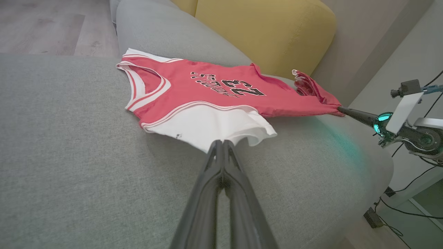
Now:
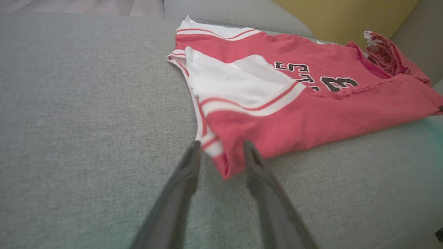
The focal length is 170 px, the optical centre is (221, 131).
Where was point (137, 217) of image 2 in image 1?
out of view
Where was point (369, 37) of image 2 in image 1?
[295, 74]
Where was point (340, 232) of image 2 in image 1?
[279, 235]
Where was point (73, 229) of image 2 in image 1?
out of view
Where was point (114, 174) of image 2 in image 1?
[99, 221]
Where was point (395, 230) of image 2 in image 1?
[319, 226]
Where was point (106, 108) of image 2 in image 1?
[82, 161]
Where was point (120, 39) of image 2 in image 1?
[85, 89]
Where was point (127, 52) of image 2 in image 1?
[94, 102]
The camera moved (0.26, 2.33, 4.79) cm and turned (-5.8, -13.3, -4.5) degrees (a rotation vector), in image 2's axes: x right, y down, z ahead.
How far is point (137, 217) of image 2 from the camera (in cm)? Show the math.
Same point in image 1: out of view, so can't triangulate
Depth by eye ≈ 10.6 cm
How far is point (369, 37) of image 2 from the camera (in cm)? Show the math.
Same point in image 1: (295, 74)
Lens distortion: too large to triangulate
Depth by eye ≈ 38.1 cm
